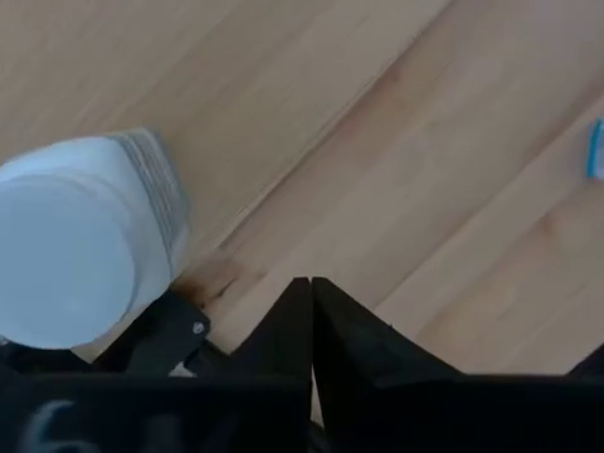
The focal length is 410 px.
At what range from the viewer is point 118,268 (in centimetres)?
8.6

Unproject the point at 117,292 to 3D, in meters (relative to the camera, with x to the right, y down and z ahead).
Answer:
(-0.041, 0.015, 0.087)

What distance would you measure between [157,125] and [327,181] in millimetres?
185

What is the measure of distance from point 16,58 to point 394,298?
1.028 feet

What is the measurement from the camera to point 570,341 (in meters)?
0.402

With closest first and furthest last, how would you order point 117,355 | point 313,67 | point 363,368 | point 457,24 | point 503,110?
point 363,368 → point 313,67 → point 117,355 → point 457,24 → point 503,110

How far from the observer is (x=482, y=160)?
1.107ft

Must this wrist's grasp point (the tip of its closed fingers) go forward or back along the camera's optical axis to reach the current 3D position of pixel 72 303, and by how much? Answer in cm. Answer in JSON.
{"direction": "back", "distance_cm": 2.4}

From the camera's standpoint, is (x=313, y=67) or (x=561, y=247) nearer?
(x=313, y=67)

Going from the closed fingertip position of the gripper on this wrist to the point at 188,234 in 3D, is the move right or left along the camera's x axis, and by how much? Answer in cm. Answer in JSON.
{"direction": "left", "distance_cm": 5.1}

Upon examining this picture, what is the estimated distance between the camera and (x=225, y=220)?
172 mm

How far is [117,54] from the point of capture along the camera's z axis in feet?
0.483

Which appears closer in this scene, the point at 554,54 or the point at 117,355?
the point at 117,355

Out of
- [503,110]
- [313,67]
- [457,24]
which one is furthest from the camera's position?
[503,110]

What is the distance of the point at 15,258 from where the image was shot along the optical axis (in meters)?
0.082

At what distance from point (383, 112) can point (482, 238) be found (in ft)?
0.460

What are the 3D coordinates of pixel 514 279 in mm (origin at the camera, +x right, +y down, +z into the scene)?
(188, 48, 373)

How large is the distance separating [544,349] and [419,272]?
15.6 centimetres

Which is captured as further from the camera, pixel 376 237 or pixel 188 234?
pixel 376 237

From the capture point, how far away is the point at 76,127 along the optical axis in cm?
15.2

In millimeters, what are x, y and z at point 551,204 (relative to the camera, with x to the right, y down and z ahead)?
(211, -19, 357)

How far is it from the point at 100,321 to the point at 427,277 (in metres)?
0.314

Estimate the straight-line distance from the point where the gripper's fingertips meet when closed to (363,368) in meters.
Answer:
0.047

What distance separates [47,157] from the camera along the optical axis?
9.4 cm

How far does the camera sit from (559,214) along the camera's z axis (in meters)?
0.361

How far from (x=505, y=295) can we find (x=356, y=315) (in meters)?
0.342

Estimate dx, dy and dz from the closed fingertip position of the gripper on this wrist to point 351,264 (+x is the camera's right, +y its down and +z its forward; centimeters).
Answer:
(3.8, 1.2, 23.7)
